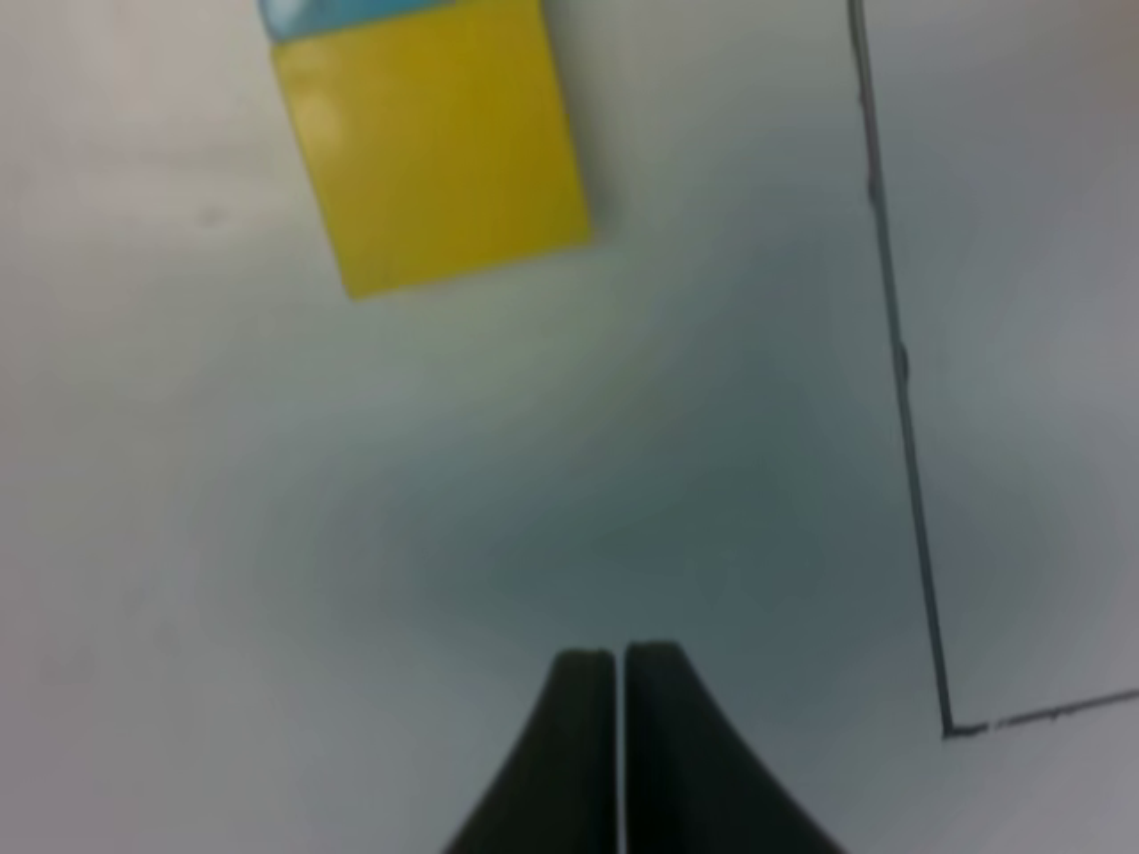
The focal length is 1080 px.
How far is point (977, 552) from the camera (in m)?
0.24
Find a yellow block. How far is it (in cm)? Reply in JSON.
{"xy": [429, 114], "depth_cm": 16.9}
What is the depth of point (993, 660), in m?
0.25
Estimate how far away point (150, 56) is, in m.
0.19
